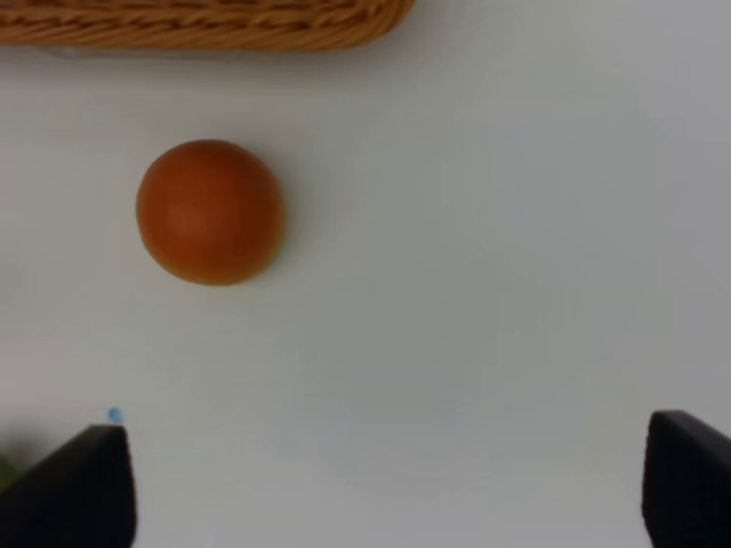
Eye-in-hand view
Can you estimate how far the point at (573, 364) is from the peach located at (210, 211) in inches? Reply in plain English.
Between the peach located at (210, 211) and the point at (573, 364), the distance is 7.3 in.
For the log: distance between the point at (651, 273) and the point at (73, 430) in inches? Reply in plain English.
The actual distance between the point at (651, 273) and the point at (73, 430) is close to 11.4 in.
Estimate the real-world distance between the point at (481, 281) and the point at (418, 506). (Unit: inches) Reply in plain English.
The estimated distance from the point at (418, 506) to the point at (481, 281) is 4.4 in.
